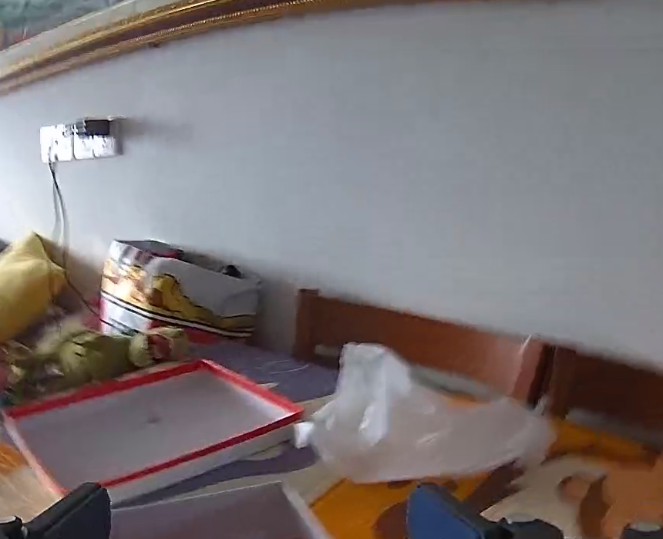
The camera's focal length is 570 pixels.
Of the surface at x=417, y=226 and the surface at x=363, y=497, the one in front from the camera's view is the surface at x=363, y=497.
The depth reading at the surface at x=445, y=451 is 0.561 metres.
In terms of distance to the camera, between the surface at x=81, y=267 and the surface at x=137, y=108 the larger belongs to the surface at x=81, y=267.
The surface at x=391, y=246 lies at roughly 0.873 metres from the camera.
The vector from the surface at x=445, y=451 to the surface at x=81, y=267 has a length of 1.069 metres.
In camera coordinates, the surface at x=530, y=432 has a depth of 0.577 metres.
